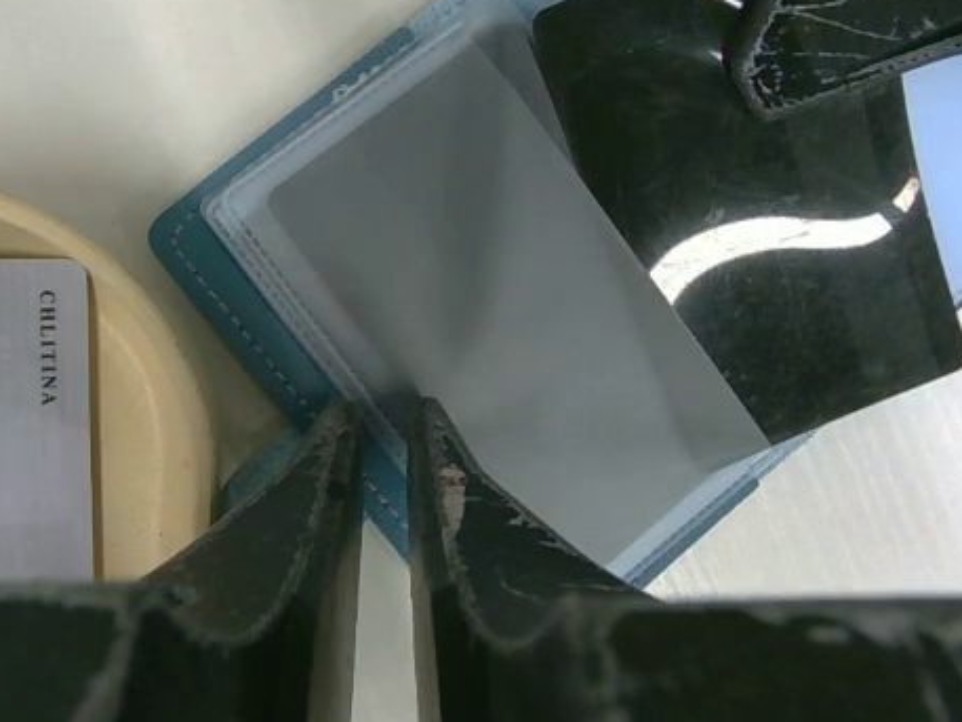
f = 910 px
Would the part of the teal-blue card holder at pixel <236, 251> be in the half of this photo touching the neighbouring image if the neighbour went on the right? no
Which way should the tan tray at pixel <118, 348> slide to reach the farther side edge of the photo, left or right? right
